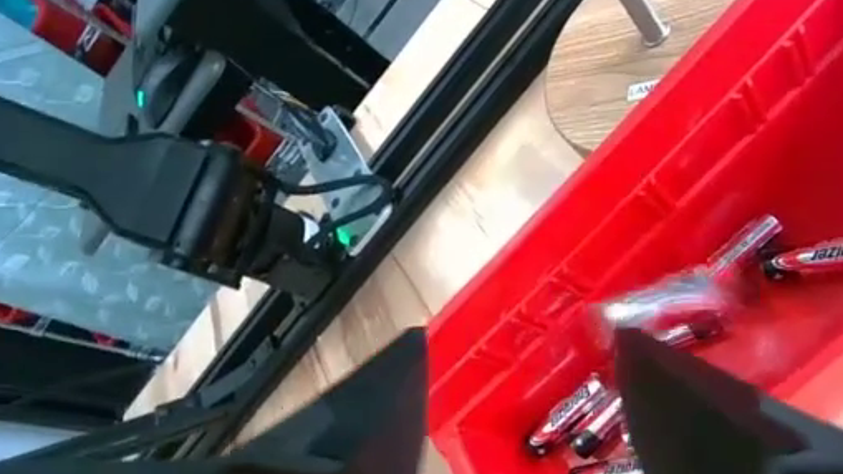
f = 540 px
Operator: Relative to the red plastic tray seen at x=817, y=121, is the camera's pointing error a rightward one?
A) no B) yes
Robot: A
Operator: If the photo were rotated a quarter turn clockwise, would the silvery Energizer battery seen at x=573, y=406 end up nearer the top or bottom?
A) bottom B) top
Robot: A
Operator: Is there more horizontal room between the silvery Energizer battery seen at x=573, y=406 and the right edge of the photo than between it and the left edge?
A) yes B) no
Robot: B
